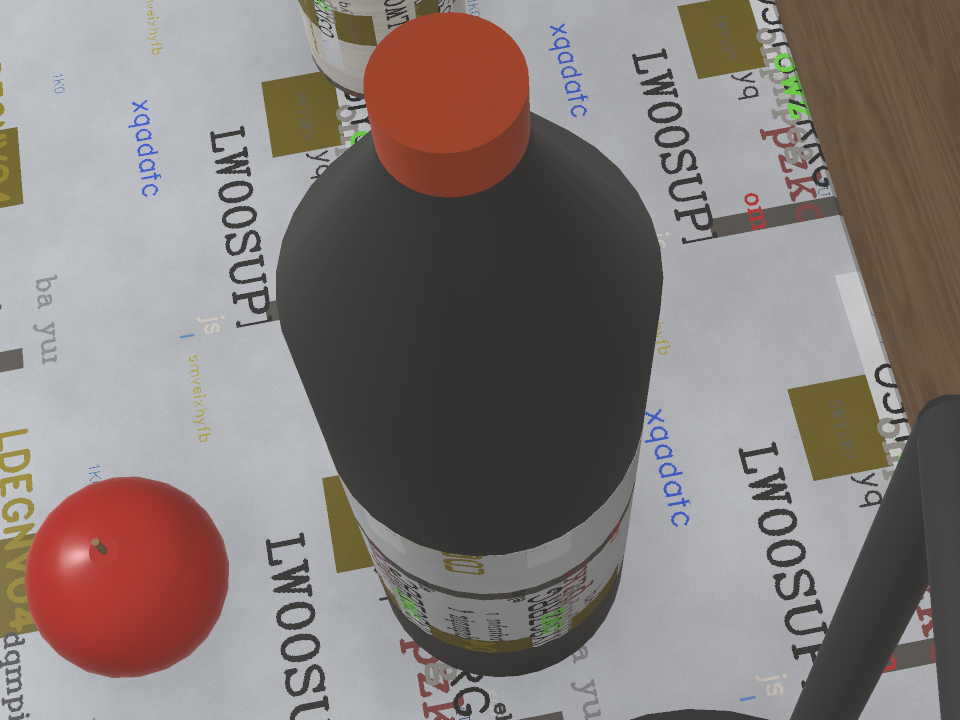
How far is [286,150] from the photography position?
0.64 meters

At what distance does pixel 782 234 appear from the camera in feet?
2.01

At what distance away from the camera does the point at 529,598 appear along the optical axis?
17.80 inches

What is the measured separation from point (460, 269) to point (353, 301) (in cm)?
2.8

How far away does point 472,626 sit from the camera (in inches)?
18.90

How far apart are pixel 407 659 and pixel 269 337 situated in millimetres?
138

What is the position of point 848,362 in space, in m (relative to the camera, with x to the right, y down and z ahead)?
(0.140, 0.001, 0.589)

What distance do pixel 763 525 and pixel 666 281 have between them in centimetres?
10.4

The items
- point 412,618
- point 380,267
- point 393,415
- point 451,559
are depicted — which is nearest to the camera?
point 380,267

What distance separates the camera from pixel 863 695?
11.34 inches

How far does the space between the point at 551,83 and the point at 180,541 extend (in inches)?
9.95

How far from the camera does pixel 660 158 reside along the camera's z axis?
0.63m

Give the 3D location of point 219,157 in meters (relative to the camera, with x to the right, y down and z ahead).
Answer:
(-0.107, -0.083, 0.637)

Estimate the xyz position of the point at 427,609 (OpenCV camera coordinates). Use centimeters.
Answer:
(-1.6, 7.7, 47.9)

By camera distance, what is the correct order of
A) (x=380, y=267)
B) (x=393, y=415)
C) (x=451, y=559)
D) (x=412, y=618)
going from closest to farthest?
(x=380, y=267), (x=393, y=415), (x=451, y=559), (x=412, y=618)

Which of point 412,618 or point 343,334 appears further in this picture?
point 412,618

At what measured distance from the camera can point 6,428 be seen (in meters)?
0.59

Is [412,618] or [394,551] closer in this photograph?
[394,551]

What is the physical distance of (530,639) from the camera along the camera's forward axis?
50.0 cm

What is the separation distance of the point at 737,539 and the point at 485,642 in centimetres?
11.6

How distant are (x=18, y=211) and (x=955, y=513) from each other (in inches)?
19.89

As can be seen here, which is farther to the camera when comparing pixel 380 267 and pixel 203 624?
pixel 203 624

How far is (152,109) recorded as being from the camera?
0.65 metres
